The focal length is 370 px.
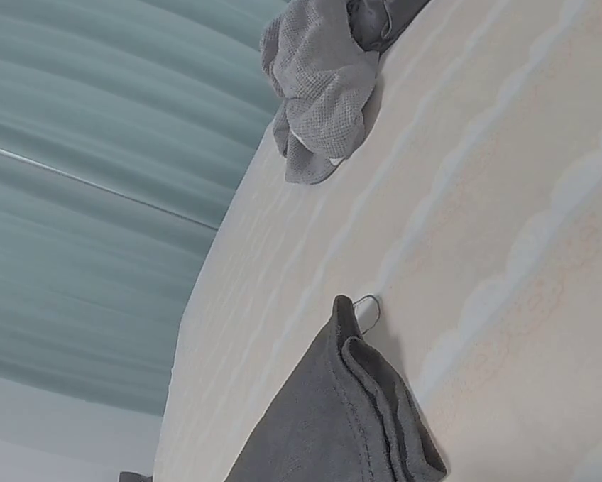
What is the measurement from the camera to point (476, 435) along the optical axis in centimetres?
10.0

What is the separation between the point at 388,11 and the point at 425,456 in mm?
409

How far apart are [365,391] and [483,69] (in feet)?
0.618

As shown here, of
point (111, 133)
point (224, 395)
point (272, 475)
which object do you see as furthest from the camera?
point (111, 133)

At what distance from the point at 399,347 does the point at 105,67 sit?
5.494 feet

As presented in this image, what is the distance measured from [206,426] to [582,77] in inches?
21.31

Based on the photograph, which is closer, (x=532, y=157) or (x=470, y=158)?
(x=532, y=157)

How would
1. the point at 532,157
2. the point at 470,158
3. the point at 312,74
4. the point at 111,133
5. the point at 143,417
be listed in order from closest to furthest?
1. the point at 532,157
2. the point at 470,158
3. the point at 312,74
4. the point at 111,133
5. the point at 143,417

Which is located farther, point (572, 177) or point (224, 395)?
point (224, 395)

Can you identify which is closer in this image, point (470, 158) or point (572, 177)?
point (572, 177)

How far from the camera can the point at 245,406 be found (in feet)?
1.129

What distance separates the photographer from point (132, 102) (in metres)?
1.493

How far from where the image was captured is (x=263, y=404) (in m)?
0.299

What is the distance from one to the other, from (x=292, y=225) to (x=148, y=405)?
2.560 m

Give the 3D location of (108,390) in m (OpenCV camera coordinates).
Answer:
(-1.347, 0.921, 2.299)

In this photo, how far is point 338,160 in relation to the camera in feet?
1.144

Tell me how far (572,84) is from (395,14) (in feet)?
0.956

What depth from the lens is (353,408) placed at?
146 millimetres

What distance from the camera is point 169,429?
0.878 meters

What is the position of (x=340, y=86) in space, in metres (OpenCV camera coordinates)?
(0.029, -0.133, 0.318)

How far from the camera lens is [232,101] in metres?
1.528

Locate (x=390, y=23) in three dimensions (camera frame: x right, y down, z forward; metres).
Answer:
(0.082, -0.234, 0.372)

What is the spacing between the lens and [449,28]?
0.266 metres
